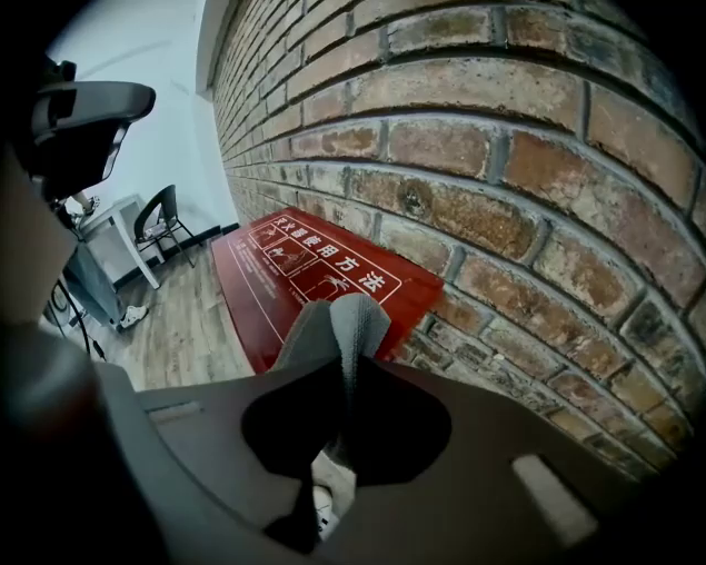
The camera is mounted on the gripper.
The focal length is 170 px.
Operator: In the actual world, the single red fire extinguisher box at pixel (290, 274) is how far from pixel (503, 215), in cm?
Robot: Close to 22.1 centimetres.
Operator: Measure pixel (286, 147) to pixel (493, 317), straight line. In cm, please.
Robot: 48.0 centimetres
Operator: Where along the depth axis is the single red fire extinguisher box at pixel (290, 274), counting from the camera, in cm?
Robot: About 18.6 centimetres.
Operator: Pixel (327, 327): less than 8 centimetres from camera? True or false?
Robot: false
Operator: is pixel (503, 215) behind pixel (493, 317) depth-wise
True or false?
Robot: false
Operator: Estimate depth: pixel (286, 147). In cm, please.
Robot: It's about 29.6 centimetres away.
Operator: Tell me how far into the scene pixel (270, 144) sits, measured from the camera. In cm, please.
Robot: That's 33.8 centimetres.
